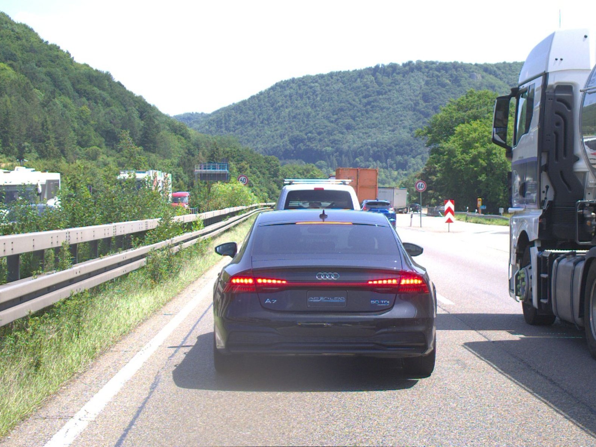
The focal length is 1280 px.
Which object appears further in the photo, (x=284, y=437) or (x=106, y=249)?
(x=106, y=249)

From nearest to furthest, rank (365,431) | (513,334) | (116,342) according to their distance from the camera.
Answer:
1. (365,431)
2. (116,342)
3. (513,334)

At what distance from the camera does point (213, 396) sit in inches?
393

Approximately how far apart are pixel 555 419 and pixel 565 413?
0.33 metres

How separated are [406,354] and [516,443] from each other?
66.5 inches

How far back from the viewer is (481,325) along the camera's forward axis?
1586 cm

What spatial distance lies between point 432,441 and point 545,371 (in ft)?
12.0

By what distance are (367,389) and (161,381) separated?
69.4 inches

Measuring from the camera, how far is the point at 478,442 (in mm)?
8163

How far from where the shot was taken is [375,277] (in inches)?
384

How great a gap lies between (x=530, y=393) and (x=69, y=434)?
3.87 m

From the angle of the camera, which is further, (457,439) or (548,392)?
(548,392)

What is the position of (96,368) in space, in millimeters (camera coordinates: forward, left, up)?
(11228, 1771, -1268)

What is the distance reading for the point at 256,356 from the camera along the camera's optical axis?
31.9 ft

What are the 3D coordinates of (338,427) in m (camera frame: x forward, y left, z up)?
(8.64, -0.27, -1.37)

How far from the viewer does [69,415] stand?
9060 millimetres

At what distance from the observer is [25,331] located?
12.3 metres

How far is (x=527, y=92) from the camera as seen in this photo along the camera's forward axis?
1617cm

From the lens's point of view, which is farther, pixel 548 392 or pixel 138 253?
pixel 138 253

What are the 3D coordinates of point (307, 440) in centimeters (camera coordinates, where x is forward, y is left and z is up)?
(804, -6, -136)

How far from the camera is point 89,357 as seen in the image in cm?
1147

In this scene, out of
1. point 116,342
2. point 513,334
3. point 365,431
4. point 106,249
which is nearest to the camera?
point 365,431

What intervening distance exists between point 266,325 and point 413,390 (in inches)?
56.8
